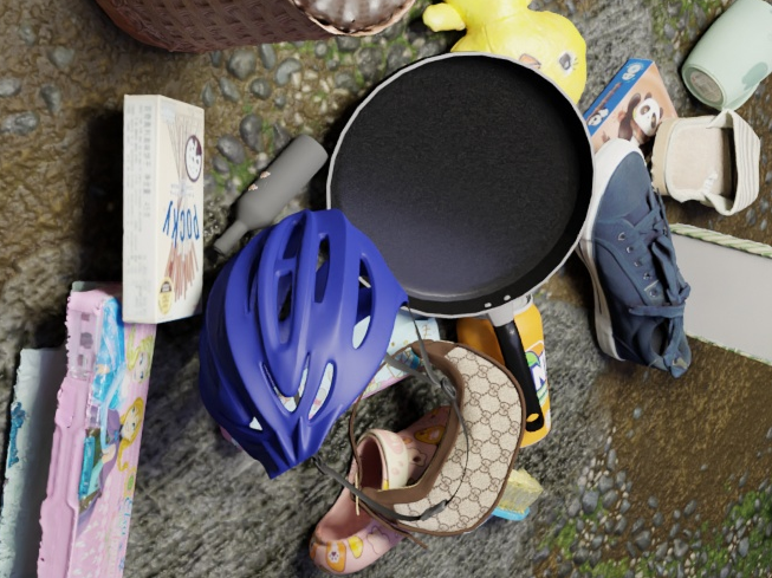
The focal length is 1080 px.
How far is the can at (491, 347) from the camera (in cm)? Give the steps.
Opposite edges: (482, 318), (527, 446)
Real size across the line of sight ≈ 12.8 cm
Size in the image = √((527 − 482)² + (446 − 318)²) = 136 px
Depth = focal length × real size ÷ size in the image = 1080 × 12.8 ÷ 136 = 101.6 cm
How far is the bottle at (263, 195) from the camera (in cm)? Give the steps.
Opposite edges: (318, 142), (217, 251)
Real size across the line of sight ≈ 11.3 cm
Size in the image = √((318 − 217)² + (251 − 142)²) = 149 px
Depth = focal length × real size ÷ size in the image = 1080 × 11.3 ÷ 149 = 81.9 cm
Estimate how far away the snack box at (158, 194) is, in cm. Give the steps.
Opposite edges: (163, 95), (162, 323)
Real size across the line of sight ≈ 15.5 cm
Size in the image = √((163 − 162)² + (323 − 95)²) = 228 px
Depth = focal length × real size ÷ size in the image = 1080 × 15.5 ÷ 228 = 73.4 cm
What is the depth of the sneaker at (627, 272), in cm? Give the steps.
Opposite edges: (621, 138), (671, 375)
Real size across the line of sight ≈ 24.0 cm
Size in the image = √((671 − 621)² + (375 − 138)²) = 242 px
Depth = focal length × real size ÷ size in the image = 1080 × 24.0 ÷ 242 = 107.1 cm
